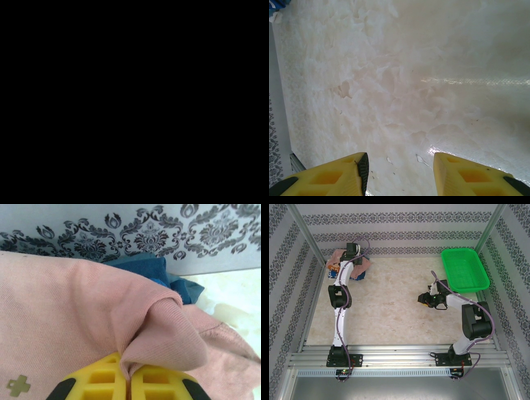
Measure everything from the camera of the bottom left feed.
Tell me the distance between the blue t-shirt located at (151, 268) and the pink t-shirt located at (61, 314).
78 mm
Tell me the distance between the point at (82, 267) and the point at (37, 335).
51 mm
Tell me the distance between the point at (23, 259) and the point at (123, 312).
81 mm
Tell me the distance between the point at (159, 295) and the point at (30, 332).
82 mm
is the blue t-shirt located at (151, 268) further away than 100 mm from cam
Yes
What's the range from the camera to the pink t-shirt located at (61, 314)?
100 mm
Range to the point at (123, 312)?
85 mm
